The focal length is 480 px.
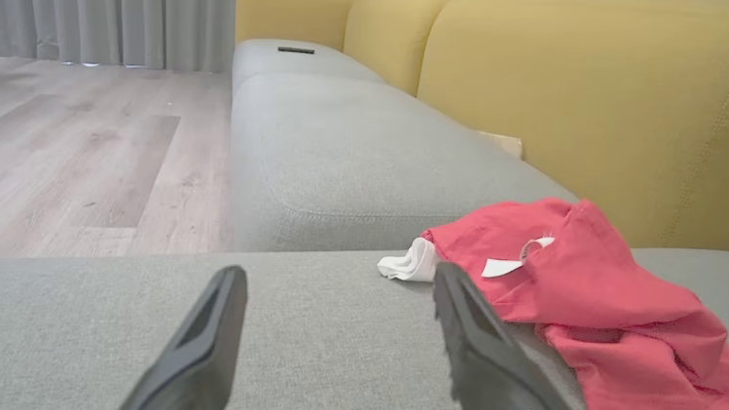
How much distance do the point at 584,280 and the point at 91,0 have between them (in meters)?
3.763

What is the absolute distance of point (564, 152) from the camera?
0.955m

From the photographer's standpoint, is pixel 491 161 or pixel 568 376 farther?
pixel 491 161

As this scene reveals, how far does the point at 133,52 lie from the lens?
11.071 feet

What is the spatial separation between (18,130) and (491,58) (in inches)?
69.87

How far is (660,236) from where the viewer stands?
0.765m

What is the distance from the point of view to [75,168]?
1.515 m

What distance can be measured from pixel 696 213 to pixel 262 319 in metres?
0.706

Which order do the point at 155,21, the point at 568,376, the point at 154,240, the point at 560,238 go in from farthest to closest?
the point at 155,21 → the point at 154,240 → the point at 560,238 → the point at 568,376

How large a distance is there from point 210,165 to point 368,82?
638 mm

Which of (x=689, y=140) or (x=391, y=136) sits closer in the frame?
(x=689, y=140)

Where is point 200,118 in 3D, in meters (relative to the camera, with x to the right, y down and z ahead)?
(-0.794, -0.420, 2.299)

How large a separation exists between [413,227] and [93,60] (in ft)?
11.391

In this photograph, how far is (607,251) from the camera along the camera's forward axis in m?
0.383

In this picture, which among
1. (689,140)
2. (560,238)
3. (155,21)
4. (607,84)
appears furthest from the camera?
(155,21)

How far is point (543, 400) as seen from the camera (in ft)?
0.218

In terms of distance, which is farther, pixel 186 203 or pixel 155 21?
pixel 155 21

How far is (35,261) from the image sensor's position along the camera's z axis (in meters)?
0.393

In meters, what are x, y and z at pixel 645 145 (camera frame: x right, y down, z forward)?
(0.445, -0.093, 0.781)

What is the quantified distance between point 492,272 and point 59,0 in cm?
376.2

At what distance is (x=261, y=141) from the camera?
0.901 meters

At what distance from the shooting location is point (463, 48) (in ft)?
4.657

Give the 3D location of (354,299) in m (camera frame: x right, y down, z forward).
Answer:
(-0.008, 0.076, 0.376)
